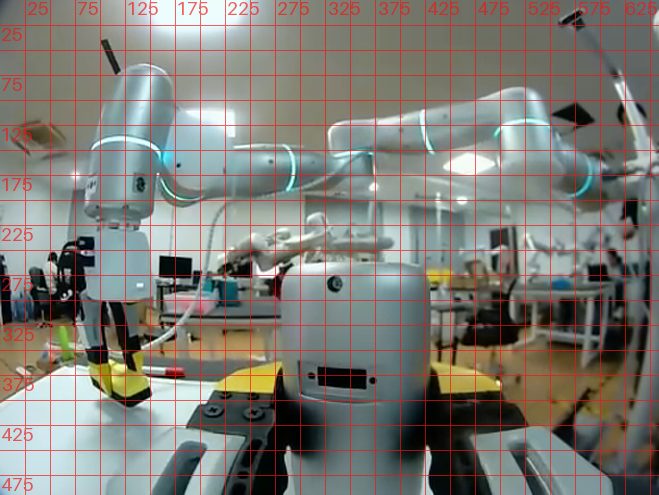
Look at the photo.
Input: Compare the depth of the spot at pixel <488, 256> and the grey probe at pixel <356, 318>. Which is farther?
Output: The spot at pixel <488, 256>
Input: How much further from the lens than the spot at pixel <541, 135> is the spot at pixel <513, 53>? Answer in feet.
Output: 3.7 feet
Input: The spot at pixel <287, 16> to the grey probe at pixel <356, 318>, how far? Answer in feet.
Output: 7.1 feet
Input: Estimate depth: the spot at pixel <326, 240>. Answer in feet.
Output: 4.9 feet
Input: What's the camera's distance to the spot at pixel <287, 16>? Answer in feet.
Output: 4.8 feet
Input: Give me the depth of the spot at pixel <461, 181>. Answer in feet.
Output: 14.4 feet
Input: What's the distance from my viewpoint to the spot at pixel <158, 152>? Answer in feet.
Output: 1.0 feet
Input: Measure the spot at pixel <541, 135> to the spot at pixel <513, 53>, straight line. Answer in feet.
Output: 6.7 feet
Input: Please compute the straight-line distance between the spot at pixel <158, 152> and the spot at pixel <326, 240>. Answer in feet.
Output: 4.0 feet
